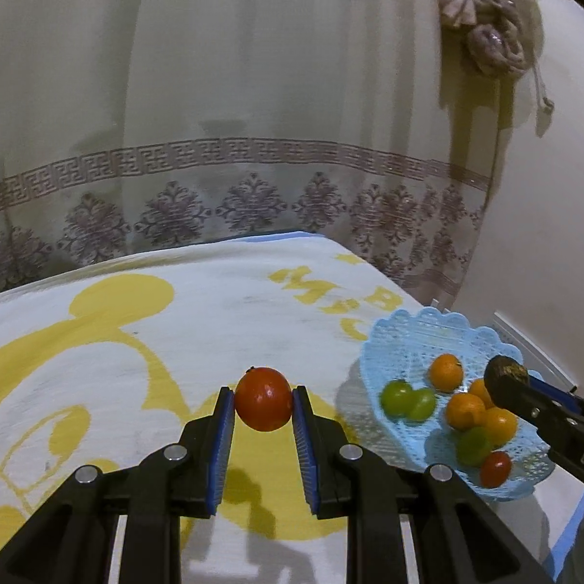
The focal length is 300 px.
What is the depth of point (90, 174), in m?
0.39
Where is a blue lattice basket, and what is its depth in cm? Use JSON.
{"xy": [401, 346], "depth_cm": 27.7}
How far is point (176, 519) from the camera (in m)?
0.06
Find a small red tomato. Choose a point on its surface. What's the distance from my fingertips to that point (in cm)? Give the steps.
Where the fingertips would meet: pixel (262, 397), depth ≈ 13.1 cm
Small red tomato: pixel (261, 396), depth ≈ 11.6 cm
Forward = object depth - fingertip depth = 11.6 - 13.1 = -1.5 cm
Right of the fingertips ≈ 0.0 cm
Down from the fingertips ≈ -0.4 cm
Straight-line distance = √(forward² + right² + down²) = √((-1.5)² + 0.0² + (-0.4)²) = 1.6 cm
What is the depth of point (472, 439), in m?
0.18
